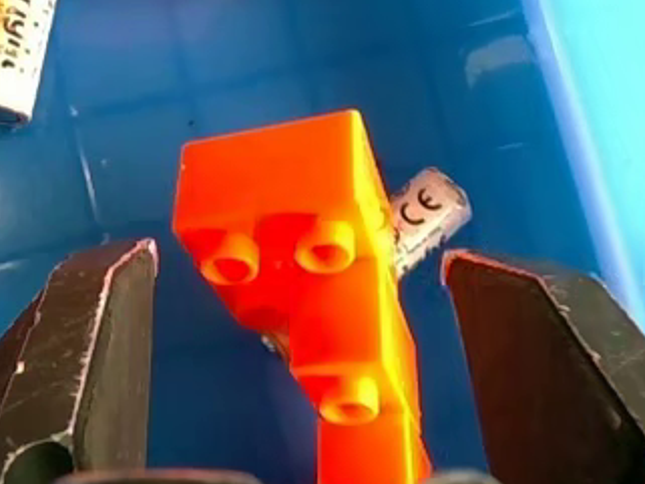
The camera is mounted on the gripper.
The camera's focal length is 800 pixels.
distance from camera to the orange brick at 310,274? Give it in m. 0.123 m, roughly.
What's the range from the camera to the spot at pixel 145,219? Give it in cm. It's 15.7 cm away.
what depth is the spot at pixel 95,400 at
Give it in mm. I'd estimate 68 mm.
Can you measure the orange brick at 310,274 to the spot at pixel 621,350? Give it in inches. approx 2.2 in
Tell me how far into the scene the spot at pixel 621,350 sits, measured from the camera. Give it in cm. 7.6 cm from the camera.
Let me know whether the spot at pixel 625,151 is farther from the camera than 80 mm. yes
